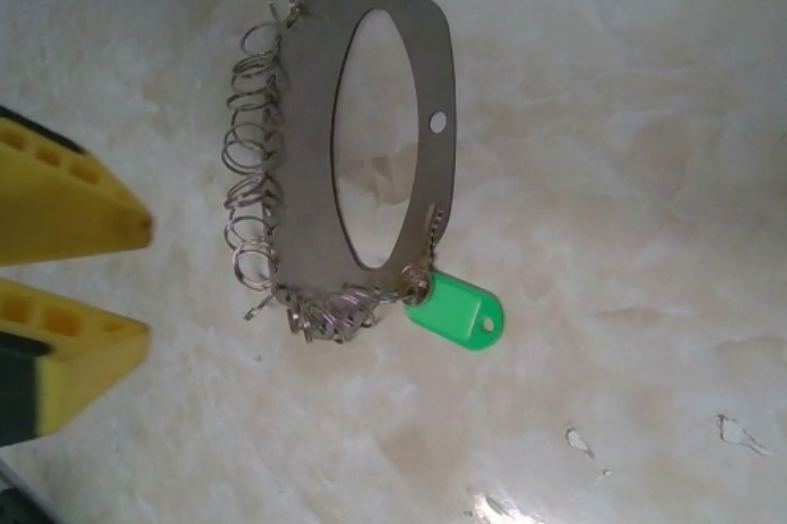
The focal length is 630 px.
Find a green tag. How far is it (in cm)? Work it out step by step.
Position in the image: (459, 311)
Edges: (446, 337), (471, 285)
Apparent span = sqrt((471 - 446)**2 + (337 - 285)**2) = 58 px
Real span ~ 2.3 cm
Distance = focal length * real span / apparent span = 630 * 2.3 / 58 = 25.0 cm
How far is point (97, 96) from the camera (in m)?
0.429
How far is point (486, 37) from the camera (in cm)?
24.1
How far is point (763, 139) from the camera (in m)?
0.183
